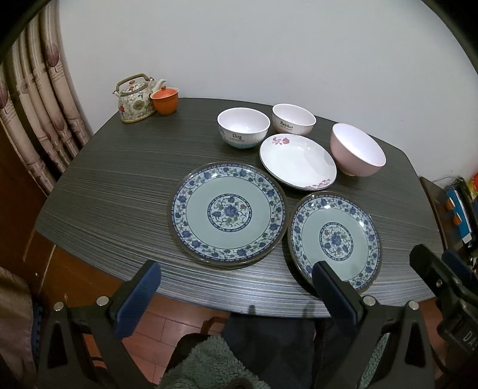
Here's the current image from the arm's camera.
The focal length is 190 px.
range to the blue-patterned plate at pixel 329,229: 29.7 centimetres
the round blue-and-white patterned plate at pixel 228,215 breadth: 19.0 centimetres
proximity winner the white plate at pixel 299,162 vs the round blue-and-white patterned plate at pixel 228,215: the round blue-and-white patterned plate
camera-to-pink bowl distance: 31.9 centimetres
